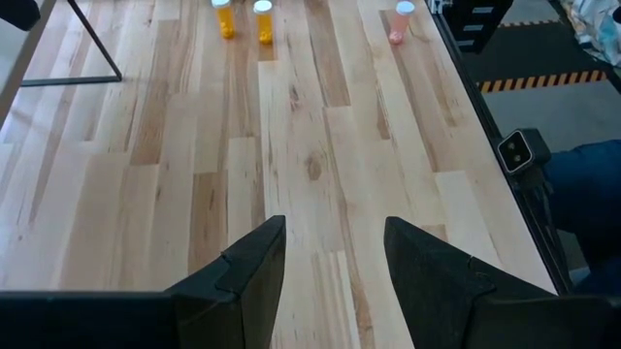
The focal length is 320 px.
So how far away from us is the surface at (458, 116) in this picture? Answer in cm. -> 45
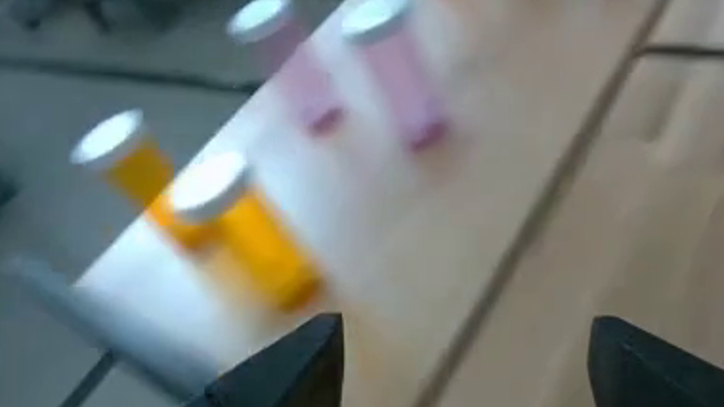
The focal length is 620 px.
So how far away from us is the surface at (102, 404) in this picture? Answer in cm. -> 170
